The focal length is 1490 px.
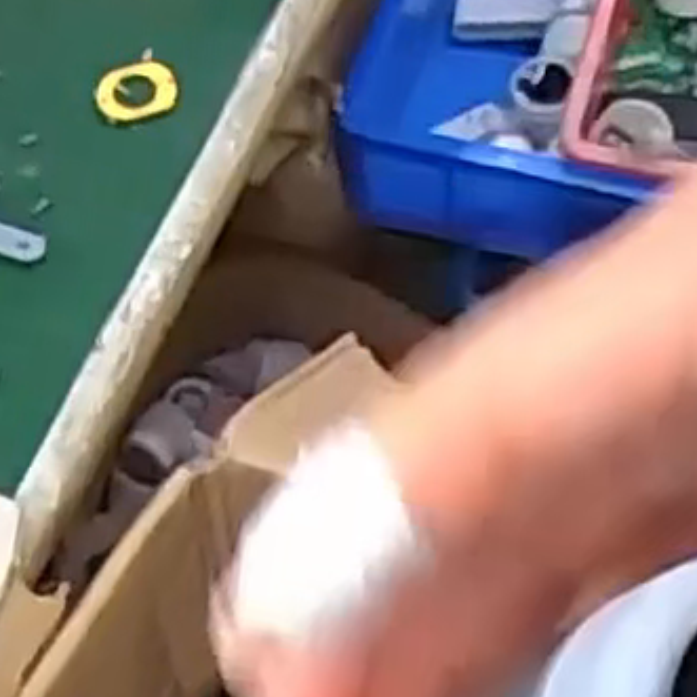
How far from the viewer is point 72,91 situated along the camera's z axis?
0.730 metres

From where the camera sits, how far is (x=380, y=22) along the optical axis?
1282 mm

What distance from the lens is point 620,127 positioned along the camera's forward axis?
3.417 feet

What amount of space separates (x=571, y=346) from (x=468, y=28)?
1162 mm

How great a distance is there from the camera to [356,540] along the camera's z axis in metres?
0.165

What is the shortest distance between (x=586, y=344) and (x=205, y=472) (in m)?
0.485

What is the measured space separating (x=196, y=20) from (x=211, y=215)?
130 mm

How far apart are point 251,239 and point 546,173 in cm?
27.5

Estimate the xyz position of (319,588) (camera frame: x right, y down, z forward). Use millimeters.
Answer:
(-3, 26, 165)

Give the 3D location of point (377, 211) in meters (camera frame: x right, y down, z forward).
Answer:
(0.023, -0.109, 1.190)

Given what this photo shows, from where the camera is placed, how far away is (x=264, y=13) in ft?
2.553

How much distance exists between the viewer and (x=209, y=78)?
74.7cm

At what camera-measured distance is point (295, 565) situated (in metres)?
0.167

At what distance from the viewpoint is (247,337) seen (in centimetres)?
132.4

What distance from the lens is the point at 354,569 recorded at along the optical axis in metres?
0.165

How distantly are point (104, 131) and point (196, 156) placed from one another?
4.9 centimetres

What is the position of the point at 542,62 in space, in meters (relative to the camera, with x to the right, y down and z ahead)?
(0.155, -0.230, 1.200)
